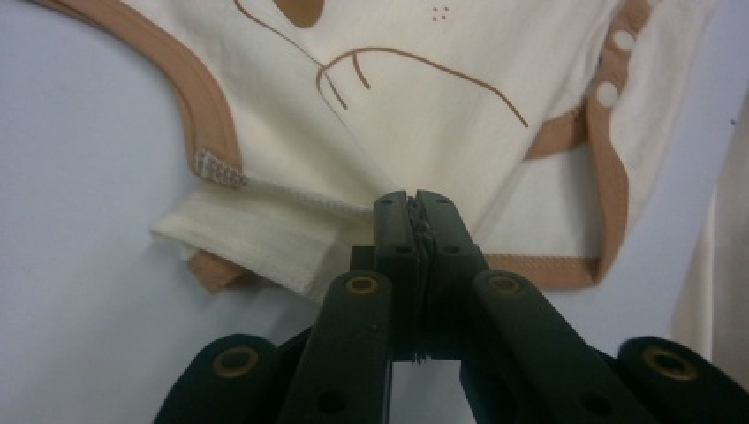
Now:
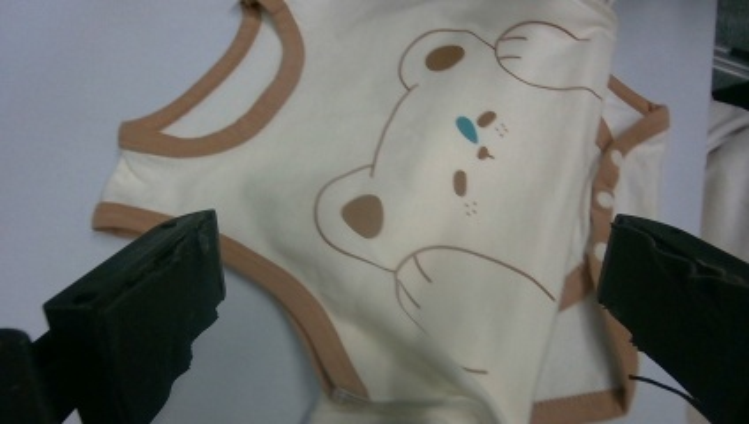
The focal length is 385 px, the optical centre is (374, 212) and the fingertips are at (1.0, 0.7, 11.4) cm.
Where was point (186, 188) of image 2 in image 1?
out of view
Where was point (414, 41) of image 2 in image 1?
out of view
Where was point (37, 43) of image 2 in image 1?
out of view
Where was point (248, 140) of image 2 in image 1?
out of view
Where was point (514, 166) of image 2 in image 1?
out of view
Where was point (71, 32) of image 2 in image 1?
out of view
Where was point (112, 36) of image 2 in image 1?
out of view
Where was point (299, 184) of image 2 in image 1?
out of view
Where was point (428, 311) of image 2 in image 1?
[357, 117]
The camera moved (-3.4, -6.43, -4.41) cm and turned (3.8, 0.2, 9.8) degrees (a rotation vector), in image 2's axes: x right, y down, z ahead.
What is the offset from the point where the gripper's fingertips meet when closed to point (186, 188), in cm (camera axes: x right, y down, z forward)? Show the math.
Match in image 1: out of view, so can't triangulate
Depth ≈ 19.1 cm
Right of the camera = (x - centre x) * depth / focal length = (186 - 374) * 19.1 / 385 = -9.3 cm
Down from the camera = (y - centre y) * depth / focal length = (188 - 212) * 19.1 / 385 = -1.2 cm
Offset = (right, down, depth) - fingertips = (-9.3, -1.2, 19.1) - (1.0, 0.7, 11.4) = (-10.3, -1.9, 7.7) cm
Between the fingers? no
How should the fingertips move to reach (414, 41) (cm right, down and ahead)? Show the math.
Match in image 1: out of view, so can't triangulate
Depth ≈ 23.4 cm
Right of the camera = (x - centre x) * depth / focal length = (414 - 374) * 23.4 / 385 = 2.4 cm
Down from the camera = (y - centre y) * depth / focal length = (41 - 212) * 23.4 / 385 = -10.4 cm
Offset = (right, down, depth) - fingertips = (2.4, -10.4, 23.4) - (1.0, 0.7, 11.4) = (1.4, -11.1, 12.0) cm
Between the fingers? no
